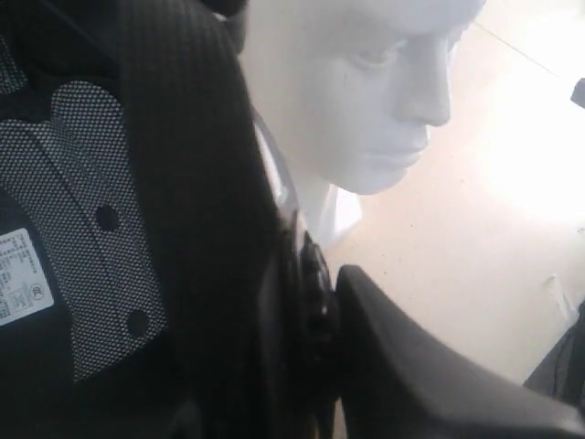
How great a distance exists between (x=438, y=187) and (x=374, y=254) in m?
0.150

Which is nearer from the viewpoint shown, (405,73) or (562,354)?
(405,73)

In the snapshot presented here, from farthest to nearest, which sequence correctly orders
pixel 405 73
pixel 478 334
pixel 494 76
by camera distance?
1. pixel 494 76
2. pixel 478 334
3. pixel 405 73

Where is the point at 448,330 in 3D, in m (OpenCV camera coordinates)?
(0.156, 0.130, 0.450)

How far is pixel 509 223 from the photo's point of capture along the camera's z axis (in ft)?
1.835

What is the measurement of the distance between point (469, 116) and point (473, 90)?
76 mm

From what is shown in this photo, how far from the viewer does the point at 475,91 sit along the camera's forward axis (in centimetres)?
73.6

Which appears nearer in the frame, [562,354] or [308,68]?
[308,68]

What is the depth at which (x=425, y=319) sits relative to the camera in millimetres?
453

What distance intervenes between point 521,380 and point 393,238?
0.597 feet

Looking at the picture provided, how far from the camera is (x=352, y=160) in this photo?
292 millimetres

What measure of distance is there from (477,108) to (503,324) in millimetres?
370

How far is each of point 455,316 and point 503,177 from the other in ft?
0.796

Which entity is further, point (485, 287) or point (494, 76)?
point (494, 76)

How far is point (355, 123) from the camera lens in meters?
0.274

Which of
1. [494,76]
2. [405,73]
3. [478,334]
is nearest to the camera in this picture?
[405,73]

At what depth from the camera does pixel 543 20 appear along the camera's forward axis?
0.956 metres

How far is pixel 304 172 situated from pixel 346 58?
0.370ft

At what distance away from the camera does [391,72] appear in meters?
0.254

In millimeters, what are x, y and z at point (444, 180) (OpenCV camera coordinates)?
(200, -24, 588)

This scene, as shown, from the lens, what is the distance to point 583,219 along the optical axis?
1.927ft

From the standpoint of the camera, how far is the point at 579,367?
1.593 ft

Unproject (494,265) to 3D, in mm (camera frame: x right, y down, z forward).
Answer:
(229, 75, 513)
